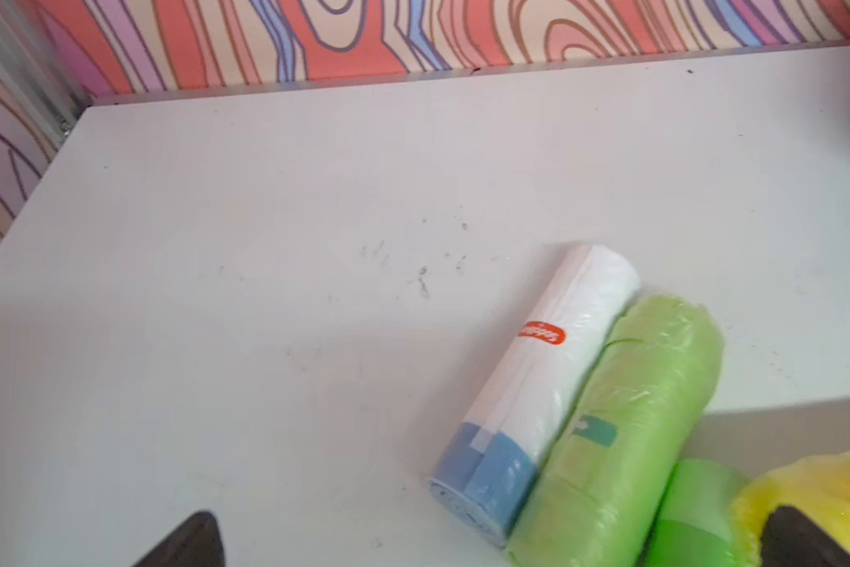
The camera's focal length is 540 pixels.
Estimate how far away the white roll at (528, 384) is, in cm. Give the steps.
Actual size ~ 3.9 cm
Opposite edges: (495, 367), (570, 406)
Size in pixels = sqrt((570 - 495)**2 + (406 - 367)**2) = 85 px
Distance = focal length * actual size / size in pixels = 540 * 3.9 / 85 = 24.8 cm
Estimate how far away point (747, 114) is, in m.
0.42
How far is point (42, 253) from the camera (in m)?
0.38
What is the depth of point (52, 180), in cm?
42.5
